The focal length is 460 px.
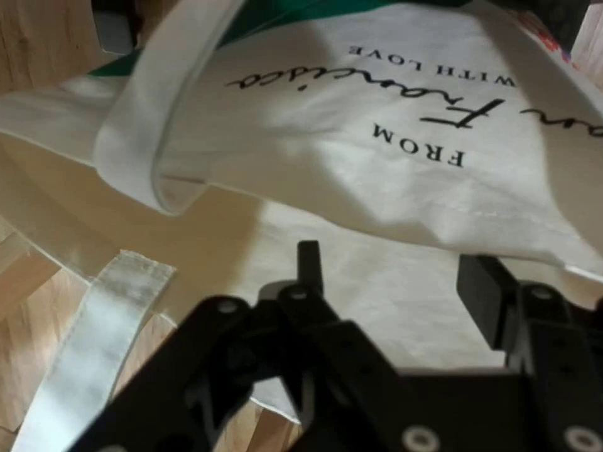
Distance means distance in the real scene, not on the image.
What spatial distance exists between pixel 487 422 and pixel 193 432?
0.052 m

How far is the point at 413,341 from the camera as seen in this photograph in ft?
0.959

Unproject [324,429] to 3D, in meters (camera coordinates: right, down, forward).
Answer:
(0.004, 0.036, 0.082)

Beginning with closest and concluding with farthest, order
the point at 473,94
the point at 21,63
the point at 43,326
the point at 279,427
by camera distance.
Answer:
the point at 473,94, the point at 279,427, the point at 21,63, the point at 43,326

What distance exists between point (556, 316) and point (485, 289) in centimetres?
3.6

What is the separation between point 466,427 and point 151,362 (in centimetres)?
6.3

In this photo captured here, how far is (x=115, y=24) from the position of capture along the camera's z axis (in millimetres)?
1042

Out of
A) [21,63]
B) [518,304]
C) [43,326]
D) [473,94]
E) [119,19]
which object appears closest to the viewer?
[518,304]

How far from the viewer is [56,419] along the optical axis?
0.224m

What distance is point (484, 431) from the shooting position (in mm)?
80

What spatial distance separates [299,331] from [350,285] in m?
0.219

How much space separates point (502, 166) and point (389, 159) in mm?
44

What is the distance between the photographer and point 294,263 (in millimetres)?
307

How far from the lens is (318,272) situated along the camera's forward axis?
0.140 m

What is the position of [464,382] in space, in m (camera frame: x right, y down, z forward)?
(0.033, 0.032, 0.093)

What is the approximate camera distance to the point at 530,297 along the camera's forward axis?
0.125 m

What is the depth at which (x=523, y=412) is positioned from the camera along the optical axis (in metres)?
0.085

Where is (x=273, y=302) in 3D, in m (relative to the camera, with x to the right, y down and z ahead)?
(-0.007, 0.021, 0.123)

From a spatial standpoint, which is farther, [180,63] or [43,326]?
[43,326]

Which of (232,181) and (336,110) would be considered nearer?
(232,181)

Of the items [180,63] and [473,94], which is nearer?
[180,63]

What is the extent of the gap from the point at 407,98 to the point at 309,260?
10.3 centimetres

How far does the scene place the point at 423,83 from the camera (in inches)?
8.53
